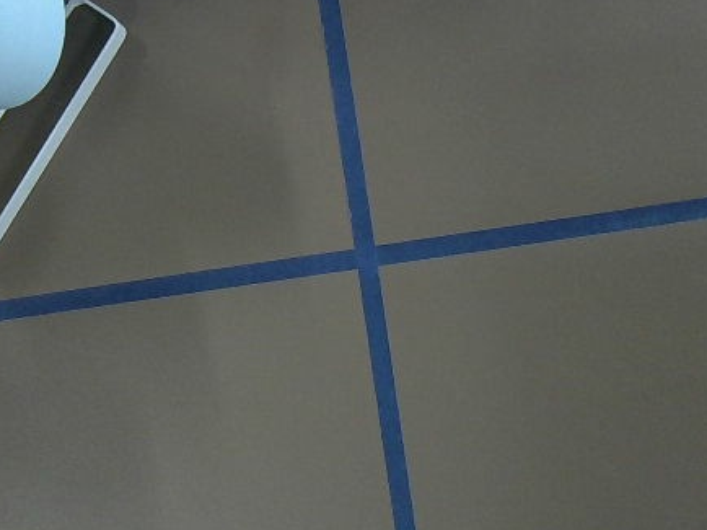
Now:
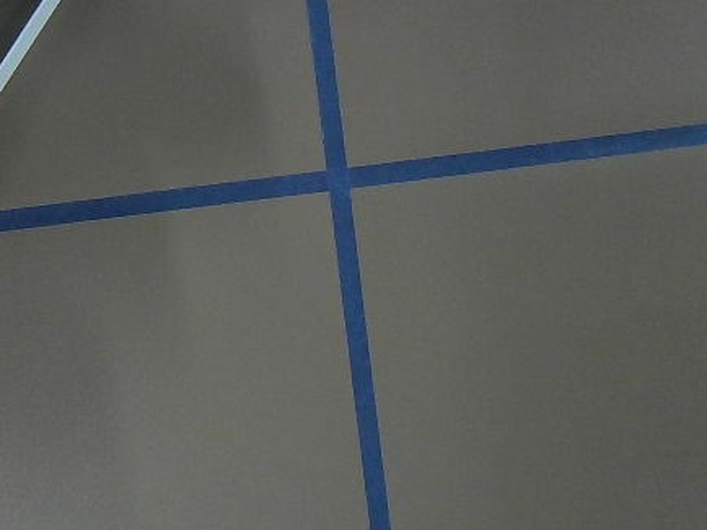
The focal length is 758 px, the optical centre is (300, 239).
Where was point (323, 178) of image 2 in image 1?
[351, 257]
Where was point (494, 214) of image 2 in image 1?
[522, 289]
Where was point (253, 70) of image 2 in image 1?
[280, 153]
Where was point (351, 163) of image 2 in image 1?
[378, 242]
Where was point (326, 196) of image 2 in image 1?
[355, 274]
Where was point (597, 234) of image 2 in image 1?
[627, 306]
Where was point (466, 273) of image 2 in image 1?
[496, 347]
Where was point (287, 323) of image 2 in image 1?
[319, 400]
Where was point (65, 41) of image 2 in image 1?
[98, 130]
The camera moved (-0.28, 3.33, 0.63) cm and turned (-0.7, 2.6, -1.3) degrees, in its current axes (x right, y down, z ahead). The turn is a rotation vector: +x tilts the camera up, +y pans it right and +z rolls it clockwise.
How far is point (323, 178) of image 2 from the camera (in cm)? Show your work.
Same point in image 1: (351, 257)
Lens distortion: small
With the camera's turn undone = (351, 257) rotated by (0.7, -2.6, 1.3) degrees = (316, 248)
Disparity in y = 248 - 178 = 70 px
Pixels from centre = 248 - 239 = 9 px
Depth = (focal length · move down - pixels from centre · move ahead) / disparity = (758 · 3.33 - 9 · 0.63) / 70 = (2524.14 - 5.67) / 70 = 2518.47 / 70 = 36.0 cm
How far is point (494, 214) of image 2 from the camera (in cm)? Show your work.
Same point in image 1: (522, 289)
Lens distortion: small
With the camera's turn undone = (522, 289) rotated by (0.7, -2.6, 1.3) degrees = (484, 284)
Disparity in y = 284 - 214 = 70 px
Pixels from centre = 284 - 239 = 45 px
Depth = (focal length · move down - pixels from centre · move ahead) / disparity = (758 · 3.33 - 45 · 0.63) / 70 = (2524.14 - 28.35) / 70 = 2495.79 / 70 = 35.7 cm
